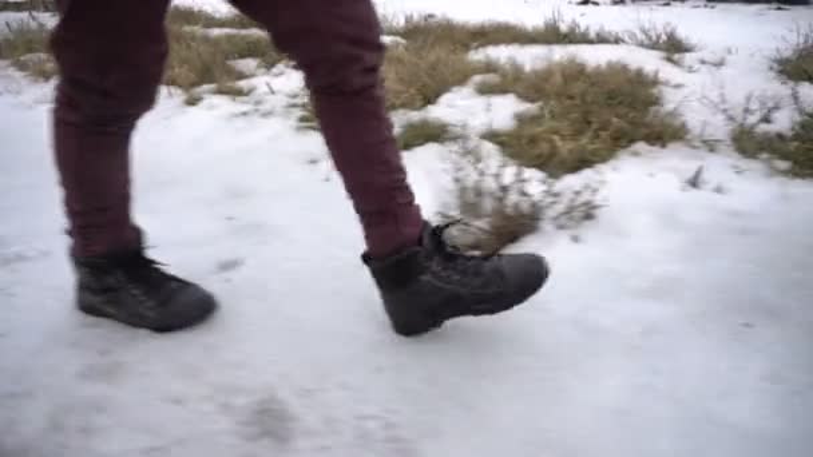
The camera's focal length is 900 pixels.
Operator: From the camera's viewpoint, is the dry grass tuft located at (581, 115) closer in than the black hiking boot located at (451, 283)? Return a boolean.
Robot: False
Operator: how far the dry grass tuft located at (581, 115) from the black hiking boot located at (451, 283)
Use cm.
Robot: Around 108.6 centimeters.
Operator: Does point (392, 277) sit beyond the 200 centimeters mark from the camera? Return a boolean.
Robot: False
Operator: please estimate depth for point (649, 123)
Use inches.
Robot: Its depth is about 88.8 inches.
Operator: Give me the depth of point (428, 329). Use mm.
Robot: The camera is 1435 millimeters from point (428, 329).
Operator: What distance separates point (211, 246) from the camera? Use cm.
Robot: That's 177.2 centimeters.
